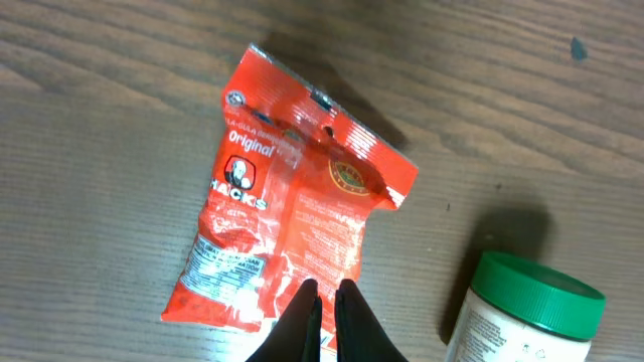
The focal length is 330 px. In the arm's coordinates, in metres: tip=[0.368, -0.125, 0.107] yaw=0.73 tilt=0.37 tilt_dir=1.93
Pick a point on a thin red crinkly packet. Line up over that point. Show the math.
Thin red crinkly packet: at (307, 171)
Spot straight below the gripper: (300, 223)
Gap right in the picture ≈ 0.003 m
Gap up in the picture ≈ 0.029 m
Picture right, in the arm's axes = (cos(yaw), sin(yaw)) = (cos(0.73), sin(0.73)) = (0.745, 0.667)
Picture up, in the arm's axes = (-sin(yaw), cos(yaw)) = (-0.667, 0.745)
Move = gap right × picture right + gap up × picture up = 0.003 × (0.745, 0.667) + 0.029 × (-0.667, 0.745) = (-0.017, 0.024) m
Target = tip + move = (0.368, -0.125) + (-0.017, 0.024) = (0.351, -0.101) m
Distance to move = √((-0.017)² + 0.024²) = 0.029 m
Lined up already (within 0.02 m)? 0.029 ≥ 0.02, so no
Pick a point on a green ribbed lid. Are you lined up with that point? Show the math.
Green ribbed lid: at (533, 292)
Spot straight below the gripper: (300, 223)
Gap right in the picture ≈ 0.124 m
Gap up in the picture ≈ -0.035 m
Picture right, in the arm's axes = (cos(yaw), sin(yaw)) = (cos(0.73), sin(0.73)) = (0.745, 0.667)
Picture up, in the arm's axes = (-sin(yaw), cos(yaw)) = (-0.667, 0.745)
Move = gap right × picture right + gap up × picture up = 0.124 × (0.745, 0.667) + (-0.035) × (-0.667, 0.745) = (0.116, 0.057) m
Target = tip + move = (0.368, -0.125) + (0.116, 0.057) = (0.484, -0.068) m
Distance to move = √(0.116² + 0.057²) = 0.129 m
Lined up (within 0.02 m)? 0.129 ≥ 0.02, so no
